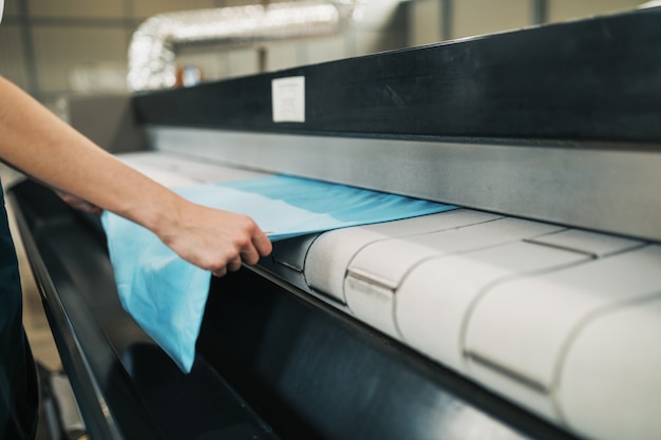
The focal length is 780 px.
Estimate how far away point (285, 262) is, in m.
1.02
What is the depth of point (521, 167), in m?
0.94
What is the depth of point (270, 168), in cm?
160.3
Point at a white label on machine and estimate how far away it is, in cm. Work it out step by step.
Pixel: (288, 99)
Endpoints: (288, 121), (289, 77)
Size in the image = sqrt((289 - 288)^2 + (121 - 77)^2) = 44 px
Real size: about 7.5 cm
Depth = focal length * real size / size in the image = 780 * 7.5 / 44 = 133.0 cm
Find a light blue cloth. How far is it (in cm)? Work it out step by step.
Pixel: (269, 207)
Endpoints: (120, 295), (453, 207)
Size in the image = sqrt((453 - 120)^2 + (295 - 207)^2) = 344 px
Real size: about 47.7 cm
Depth = focal length * real size / size in the image = 780 * 47.7 / 344 = 108.2 cm
